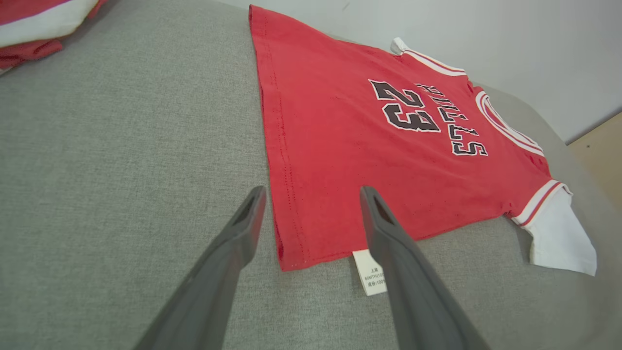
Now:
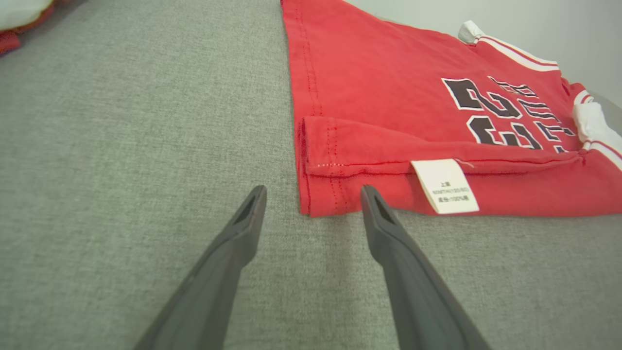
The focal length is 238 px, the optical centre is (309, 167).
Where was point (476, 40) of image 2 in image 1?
[401, 52]
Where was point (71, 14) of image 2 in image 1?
[93, 28]
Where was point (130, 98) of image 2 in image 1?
[145, 85]
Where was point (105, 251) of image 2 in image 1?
[138, 169]
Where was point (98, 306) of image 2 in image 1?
[136, 196]
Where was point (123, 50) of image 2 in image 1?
[136, 54]
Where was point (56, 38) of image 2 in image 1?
[86, 44]
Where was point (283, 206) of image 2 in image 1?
[246, 150]
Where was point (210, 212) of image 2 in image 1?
[201, 151]
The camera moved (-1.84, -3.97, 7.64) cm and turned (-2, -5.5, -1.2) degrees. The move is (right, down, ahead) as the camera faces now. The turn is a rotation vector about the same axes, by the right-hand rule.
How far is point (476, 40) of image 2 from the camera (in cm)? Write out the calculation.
Match in image 1: (401, 52)
Lens distortion: too large to triangulate
Depth by eye ≈ 30.5 cm
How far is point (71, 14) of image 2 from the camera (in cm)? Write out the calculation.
Match in image 1: (93, 28)
Lens distortion: too large to triangulate
Depth by eye ≈ 14.8 cm
